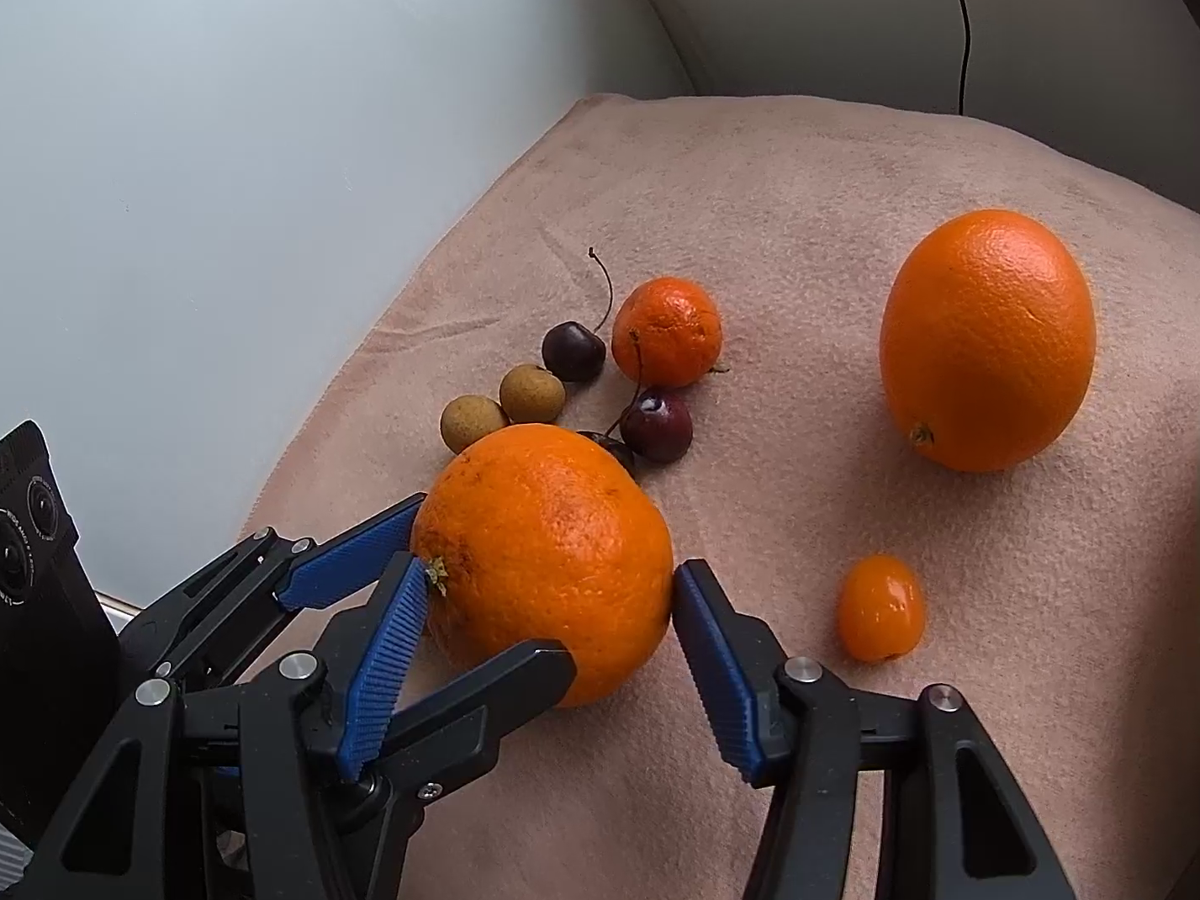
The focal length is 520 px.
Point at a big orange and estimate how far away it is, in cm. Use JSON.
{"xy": [538, 539], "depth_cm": 10.7}
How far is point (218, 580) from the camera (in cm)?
14.0
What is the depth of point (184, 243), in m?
0.208
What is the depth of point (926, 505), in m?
0.117
